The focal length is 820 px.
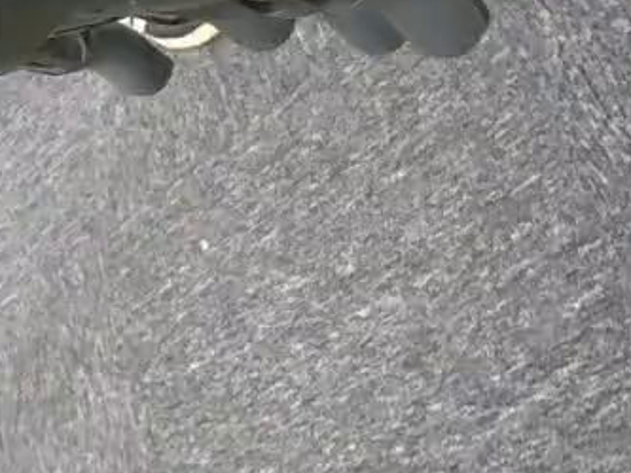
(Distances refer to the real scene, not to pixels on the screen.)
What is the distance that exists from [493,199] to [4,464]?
0.634 meters

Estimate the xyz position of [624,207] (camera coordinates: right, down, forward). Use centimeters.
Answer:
(21.9, -2.0, 58.8)

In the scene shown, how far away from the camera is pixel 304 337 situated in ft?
2.349

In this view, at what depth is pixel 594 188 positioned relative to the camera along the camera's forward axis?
1.987ft

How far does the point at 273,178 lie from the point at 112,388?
0.921ft

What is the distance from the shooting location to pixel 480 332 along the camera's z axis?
625 millimetres

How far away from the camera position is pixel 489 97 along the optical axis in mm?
675

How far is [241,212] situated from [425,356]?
0.250m

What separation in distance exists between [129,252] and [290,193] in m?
0.213

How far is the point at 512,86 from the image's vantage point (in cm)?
66.6

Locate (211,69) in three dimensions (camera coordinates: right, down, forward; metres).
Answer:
(-0.111, -0.174, 0.869)

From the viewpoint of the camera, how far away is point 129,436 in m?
0.806

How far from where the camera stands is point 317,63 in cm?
78.9

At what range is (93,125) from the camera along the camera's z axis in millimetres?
963

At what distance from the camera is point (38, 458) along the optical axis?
876mm

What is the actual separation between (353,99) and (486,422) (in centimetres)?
31.9

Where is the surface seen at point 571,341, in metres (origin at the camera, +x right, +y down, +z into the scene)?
(0.183, 0.076, 0.583)

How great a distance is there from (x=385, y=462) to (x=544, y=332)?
163 mm
